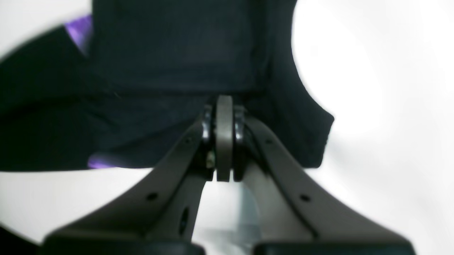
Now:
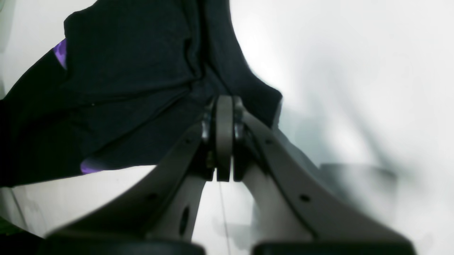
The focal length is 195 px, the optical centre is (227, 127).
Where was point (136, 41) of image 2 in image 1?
[159, 51]
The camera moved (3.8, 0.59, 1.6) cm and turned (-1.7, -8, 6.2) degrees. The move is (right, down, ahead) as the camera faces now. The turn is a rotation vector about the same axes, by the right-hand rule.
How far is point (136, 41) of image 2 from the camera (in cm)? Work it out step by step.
Match in image 1: (159, 51)
Lens distortion: small
Corrected for the turn = (159, 51) rotated by (1.7, 8, -6.2) degrees = (180, 54)
Shift in x = 180 - 136 = 44 px
Pixels from centre = 180 - 227 = -47 px
Depth = (focal length * move right - pixels from centre * move ahead) / shift = (195 * 3.8 - (-47) * 1.6) / 44 = (741 - (-75.2)) / 44 = 816.2 / 44 = 18.6 cm
